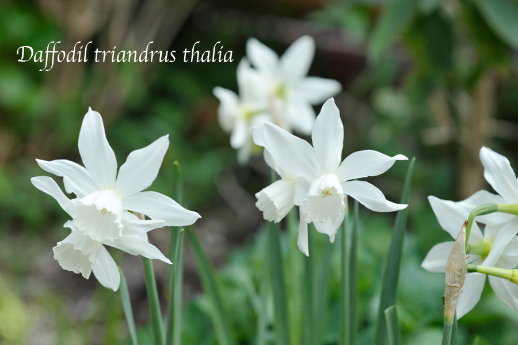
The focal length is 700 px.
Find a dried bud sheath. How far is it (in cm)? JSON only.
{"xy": [454, 275], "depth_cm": 25.3}
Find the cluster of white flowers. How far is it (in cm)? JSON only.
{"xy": [110, 203], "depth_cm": 26.8}
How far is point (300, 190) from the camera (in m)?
0.284
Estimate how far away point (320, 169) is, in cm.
28.1
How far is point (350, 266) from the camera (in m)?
0.315
